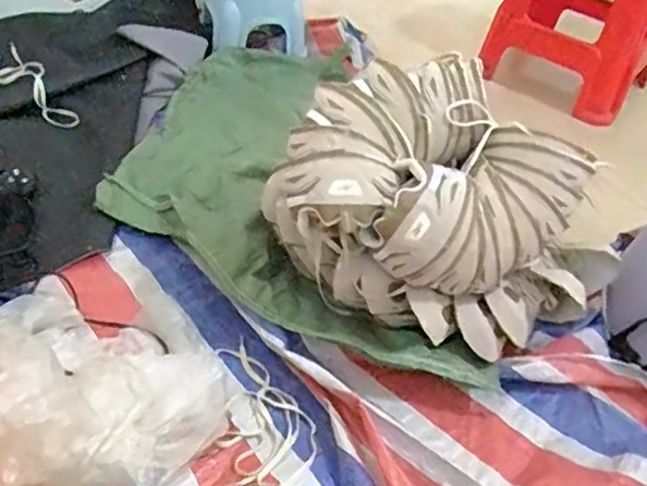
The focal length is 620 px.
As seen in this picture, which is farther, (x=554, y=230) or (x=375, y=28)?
(x=375, y=28)

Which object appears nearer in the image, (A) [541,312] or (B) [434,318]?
(B) [434,318]

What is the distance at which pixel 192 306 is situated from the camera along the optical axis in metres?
0.973

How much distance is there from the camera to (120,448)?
65.9cm

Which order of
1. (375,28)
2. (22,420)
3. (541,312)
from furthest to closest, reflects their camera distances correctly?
(375,28), (541,312), (22,420)

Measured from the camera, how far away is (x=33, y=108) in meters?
1.237

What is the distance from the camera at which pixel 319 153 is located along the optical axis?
0.751m

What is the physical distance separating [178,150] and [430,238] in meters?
0.667

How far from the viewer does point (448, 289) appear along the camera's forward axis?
2.703 feet

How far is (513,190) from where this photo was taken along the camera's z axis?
823mm

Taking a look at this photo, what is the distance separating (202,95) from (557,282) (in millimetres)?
822

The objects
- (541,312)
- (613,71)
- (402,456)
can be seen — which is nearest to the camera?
(402,456)

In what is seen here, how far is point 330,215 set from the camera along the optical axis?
0.750 m

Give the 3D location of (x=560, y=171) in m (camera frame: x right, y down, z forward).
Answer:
(0.315, -0.095, 0.823)

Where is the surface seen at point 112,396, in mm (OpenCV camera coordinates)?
(-227, 165, 667)

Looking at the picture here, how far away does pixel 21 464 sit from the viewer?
1.936 feet

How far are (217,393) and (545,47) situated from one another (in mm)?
1208

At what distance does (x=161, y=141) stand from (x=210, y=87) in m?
0.195

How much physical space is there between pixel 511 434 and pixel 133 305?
1.903ft

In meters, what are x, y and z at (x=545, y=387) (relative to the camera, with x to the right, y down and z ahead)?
(0.324, 0.211, 0.903)

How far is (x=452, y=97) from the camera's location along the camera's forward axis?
2.820 feet

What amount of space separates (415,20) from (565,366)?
132.0 cm

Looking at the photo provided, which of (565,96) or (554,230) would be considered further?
(565,96)
